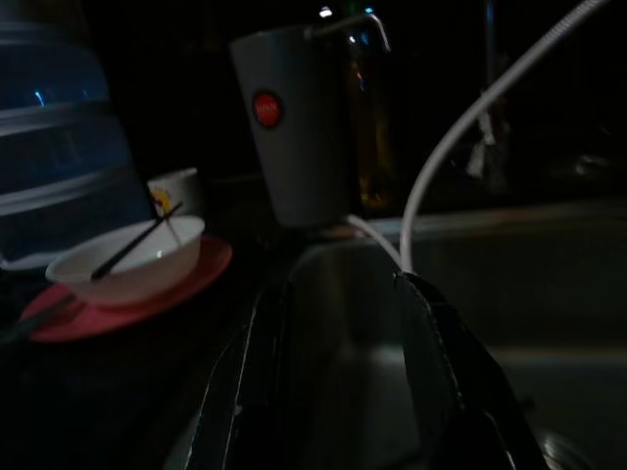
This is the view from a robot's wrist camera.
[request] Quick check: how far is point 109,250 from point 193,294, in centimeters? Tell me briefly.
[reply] About 16.8 cm, straight-line.
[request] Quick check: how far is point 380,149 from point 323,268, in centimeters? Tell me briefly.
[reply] About 17.6 cm, straight-line.
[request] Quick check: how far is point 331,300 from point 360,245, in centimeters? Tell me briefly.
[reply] About 8.1 cm, straight-line.
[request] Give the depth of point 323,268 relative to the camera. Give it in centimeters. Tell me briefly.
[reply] About 50.9 cm.
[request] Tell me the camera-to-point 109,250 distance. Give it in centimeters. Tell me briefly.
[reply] The camera is 47.0 cm from point 109,250.
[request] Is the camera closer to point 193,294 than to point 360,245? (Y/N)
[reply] Y
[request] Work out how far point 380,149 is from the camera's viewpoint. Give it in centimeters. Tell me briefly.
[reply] 52.6 cm.
